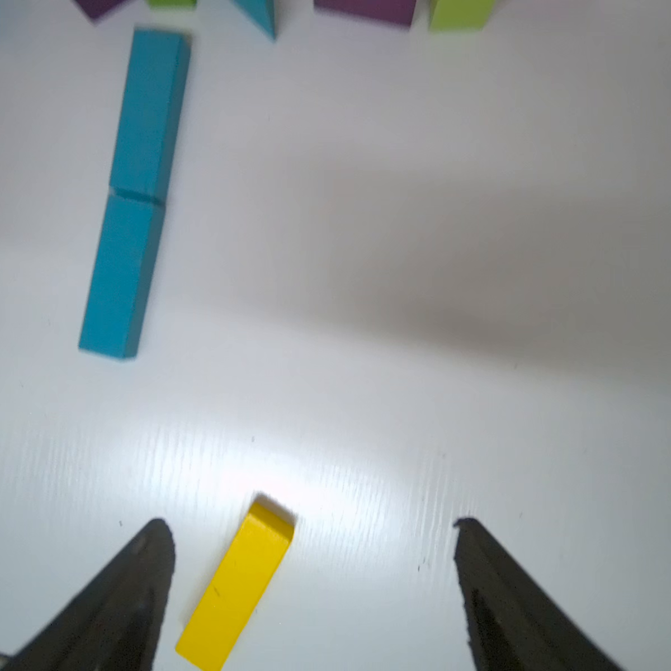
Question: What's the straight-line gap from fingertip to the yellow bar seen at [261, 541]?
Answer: 143 mm

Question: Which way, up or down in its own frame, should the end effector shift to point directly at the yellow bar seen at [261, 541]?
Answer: down

